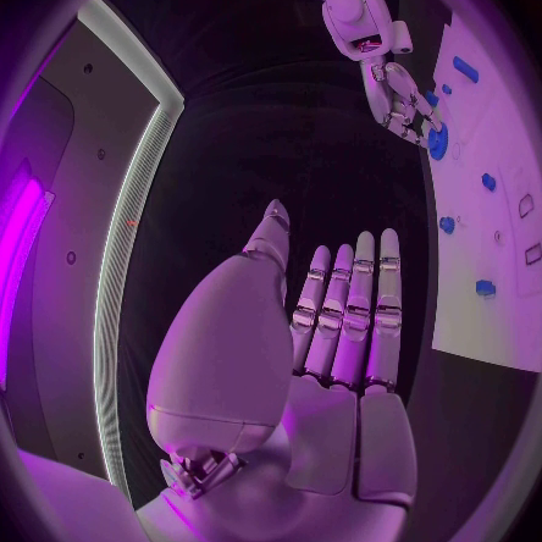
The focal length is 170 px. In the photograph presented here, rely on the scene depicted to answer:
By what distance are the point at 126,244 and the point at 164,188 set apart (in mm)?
437

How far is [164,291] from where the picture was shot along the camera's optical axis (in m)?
0.804

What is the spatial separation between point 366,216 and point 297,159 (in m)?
0.370

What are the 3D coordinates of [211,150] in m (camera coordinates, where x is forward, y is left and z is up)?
(0.906, 0.364, 0.601)

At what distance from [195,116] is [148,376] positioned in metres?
1.574

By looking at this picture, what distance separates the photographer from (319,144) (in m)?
0.684

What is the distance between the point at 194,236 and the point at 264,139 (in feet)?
1.788

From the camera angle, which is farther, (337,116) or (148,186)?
(148,186)

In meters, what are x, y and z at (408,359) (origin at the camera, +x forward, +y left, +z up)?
(0.416, -0.460, -0.232)

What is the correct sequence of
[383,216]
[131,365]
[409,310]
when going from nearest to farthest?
[409,310]
[383,216]
[131,365]

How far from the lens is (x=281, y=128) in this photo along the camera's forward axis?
77.3 centimetres

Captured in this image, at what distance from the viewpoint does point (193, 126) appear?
106.6cm

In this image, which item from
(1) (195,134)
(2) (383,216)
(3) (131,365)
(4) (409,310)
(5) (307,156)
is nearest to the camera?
(4) (409,310)

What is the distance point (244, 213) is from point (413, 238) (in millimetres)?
693

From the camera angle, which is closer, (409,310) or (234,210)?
(409,310)

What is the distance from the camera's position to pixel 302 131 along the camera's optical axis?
0.729m

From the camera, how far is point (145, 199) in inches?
41.62

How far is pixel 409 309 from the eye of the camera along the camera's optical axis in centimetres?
44.4

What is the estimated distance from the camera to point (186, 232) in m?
0.827

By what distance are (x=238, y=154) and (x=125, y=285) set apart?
109.0 centimetres

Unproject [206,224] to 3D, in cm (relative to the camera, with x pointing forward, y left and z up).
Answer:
(78.9, 31.8, 18.9)

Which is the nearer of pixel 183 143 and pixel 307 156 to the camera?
pixel 307 156

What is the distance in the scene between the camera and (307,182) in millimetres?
662
